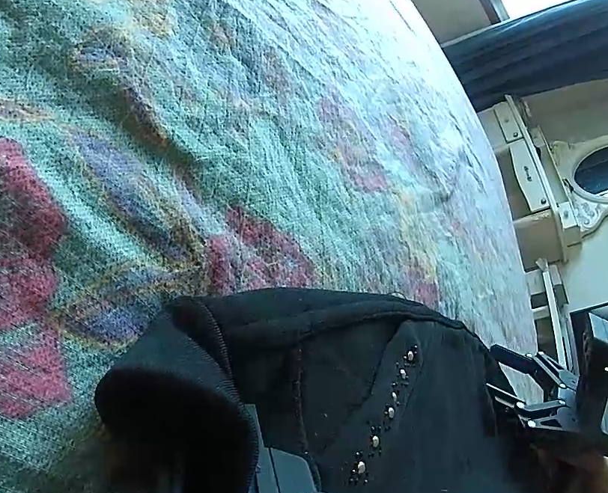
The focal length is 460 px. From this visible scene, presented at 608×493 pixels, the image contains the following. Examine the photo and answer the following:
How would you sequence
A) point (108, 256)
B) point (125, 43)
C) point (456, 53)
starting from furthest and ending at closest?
point (456, 53) > point (125, 43) > point (108, 256)

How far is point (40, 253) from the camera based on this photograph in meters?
0.109

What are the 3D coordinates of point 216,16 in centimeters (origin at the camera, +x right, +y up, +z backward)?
(-4.1, 12.6, -22.4)

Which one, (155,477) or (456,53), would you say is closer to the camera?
(155,477)

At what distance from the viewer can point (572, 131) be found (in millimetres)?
2959

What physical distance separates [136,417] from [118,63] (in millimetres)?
129

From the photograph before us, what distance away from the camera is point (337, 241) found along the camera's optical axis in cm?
25.1

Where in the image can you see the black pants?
(357, 402)

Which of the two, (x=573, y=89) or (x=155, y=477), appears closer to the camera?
(x=155, y=477)

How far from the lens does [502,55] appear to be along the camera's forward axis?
274.2 centimetres

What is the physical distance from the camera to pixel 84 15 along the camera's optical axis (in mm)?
144

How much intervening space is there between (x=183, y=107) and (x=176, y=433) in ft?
0.435

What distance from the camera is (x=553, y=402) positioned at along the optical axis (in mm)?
350

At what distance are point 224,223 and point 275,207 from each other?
3.9 cm

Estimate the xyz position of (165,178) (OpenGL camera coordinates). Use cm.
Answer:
(-4.9, 2.5, -15.9)

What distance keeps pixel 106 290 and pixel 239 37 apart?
17.4 centimetres

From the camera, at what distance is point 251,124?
216 millimetres

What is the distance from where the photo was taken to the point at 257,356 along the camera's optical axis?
16.2 centimetres
